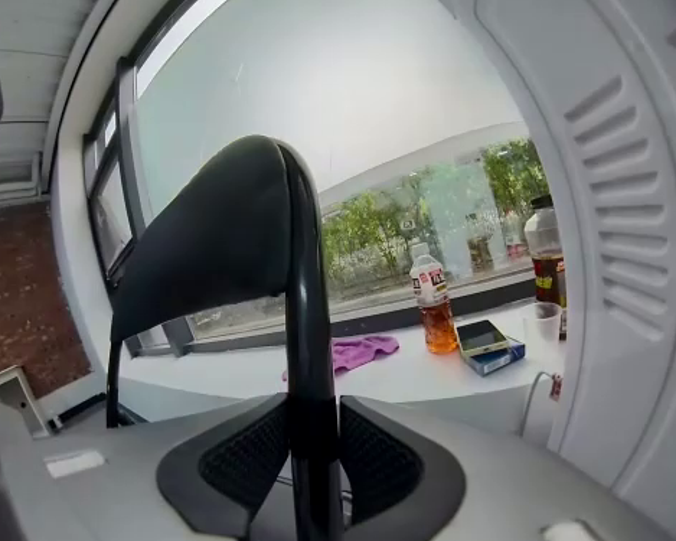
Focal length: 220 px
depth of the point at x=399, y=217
61 centimetres

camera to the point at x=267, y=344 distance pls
72 centimetres

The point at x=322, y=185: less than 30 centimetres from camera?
nope

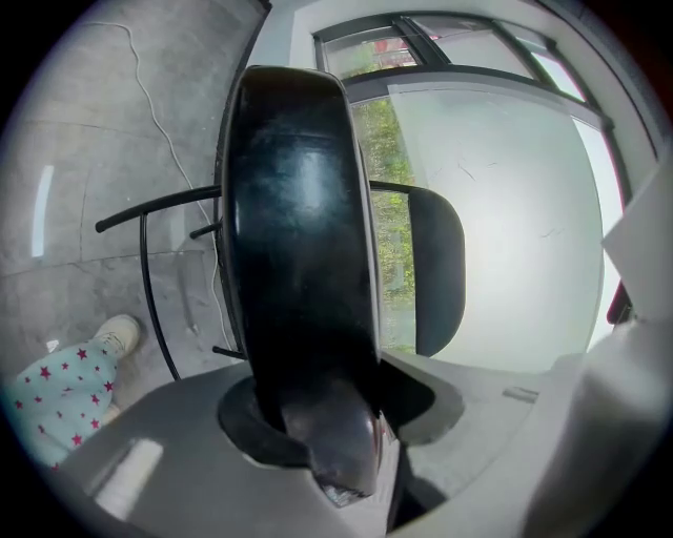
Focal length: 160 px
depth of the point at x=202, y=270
64 centimetres

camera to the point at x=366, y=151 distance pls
66 centimetres

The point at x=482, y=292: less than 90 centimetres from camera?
yep

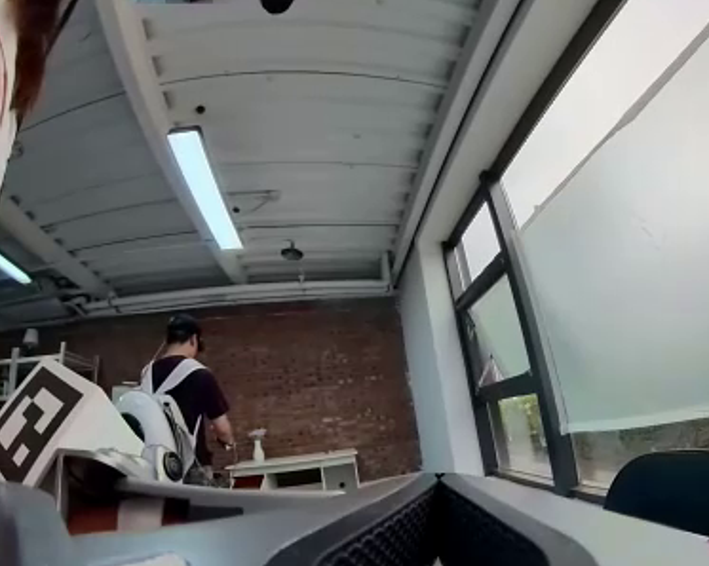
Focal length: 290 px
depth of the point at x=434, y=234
254 centimetres

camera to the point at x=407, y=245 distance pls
286 centimetres

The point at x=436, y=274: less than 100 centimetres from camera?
nope

